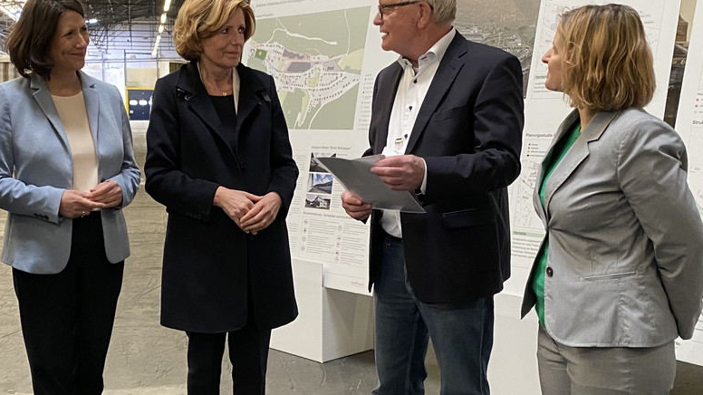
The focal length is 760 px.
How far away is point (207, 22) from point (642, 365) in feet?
4.70

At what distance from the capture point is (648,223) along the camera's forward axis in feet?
5.27

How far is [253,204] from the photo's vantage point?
220 cm

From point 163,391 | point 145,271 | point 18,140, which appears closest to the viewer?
point 18,140

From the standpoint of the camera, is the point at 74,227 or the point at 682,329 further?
the point at 74,227

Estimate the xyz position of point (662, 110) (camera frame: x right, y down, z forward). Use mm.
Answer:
(1094, -305, 2872)

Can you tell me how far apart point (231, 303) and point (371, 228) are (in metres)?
0.48

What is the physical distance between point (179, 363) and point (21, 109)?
2016mm

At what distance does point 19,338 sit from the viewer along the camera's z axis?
4.06 metres

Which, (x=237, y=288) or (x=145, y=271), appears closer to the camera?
(x=237, y=288)

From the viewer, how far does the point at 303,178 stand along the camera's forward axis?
12.8 ft

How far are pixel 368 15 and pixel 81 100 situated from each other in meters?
1.74

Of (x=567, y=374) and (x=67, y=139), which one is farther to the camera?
(x=67, y=139)

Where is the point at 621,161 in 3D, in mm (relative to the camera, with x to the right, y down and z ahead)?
(537, -70, 1611)

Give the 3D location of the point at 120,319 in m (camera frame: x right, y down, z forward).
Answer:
(-1.44, 0.76, 4.57)

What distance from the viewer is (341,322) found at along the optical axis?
3944 mm

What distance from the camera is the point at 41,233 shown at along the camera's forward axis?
2.07m

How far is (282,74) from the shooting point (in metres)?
3.99

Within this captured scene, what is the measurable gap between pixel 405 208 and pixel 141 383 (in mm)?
2060

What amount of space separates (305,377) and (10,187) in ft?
6.49

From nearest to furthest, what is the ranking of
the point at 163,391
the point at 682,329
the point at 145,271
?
the point at 682,329
the point at 163,391
the point at 145,271

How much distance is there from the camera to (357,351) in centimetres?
406

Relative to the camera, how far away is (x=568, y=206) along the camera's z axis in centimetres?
169
